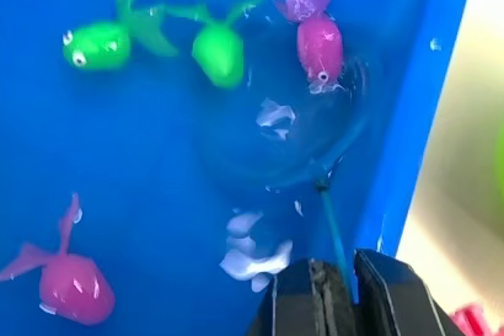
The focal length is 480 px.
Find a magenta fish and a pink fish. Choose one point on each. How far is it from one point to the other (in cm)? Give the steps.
Magenta fish: pixel (320, 40), depth ≈ 16.5 cm
Pink fish: pixel (76, 292), depth ≈ 14.6 cm
Gap across the image ≈ 11.2 cm
Depth gap = 16.5 − 14.6 = 1.9 cm
Straight-line distance = √(gap across the image² + depth gap²) = √(11.2² + 1.9²) = 11.4 cm
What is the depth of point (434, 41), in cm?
12.2
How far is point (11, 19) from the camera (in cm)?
17.3
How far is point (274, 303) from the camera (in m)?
0.07
